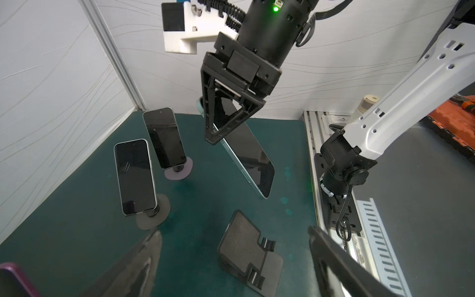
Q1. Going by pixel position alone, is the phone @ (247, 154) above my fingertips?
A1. Yes.

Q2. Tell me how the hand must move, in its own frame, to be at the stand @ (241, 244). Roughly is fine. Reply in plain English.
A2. 10 mm to the right, 162 mm down and 104 mm forward in the gripper frame.

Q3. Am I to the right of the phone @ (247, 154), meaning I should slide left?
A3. no

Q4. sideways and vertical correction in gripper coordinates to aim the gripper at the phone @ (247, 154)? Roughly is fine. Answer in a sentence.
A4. The in-plane displacement from the gripper axis to the phone @ (247, 154) amounts to 16 mm to the right and 26 mm down.

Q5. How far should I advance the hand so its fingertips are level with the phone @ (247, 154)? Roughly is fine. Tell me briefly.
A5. About 134 mm along the axis.

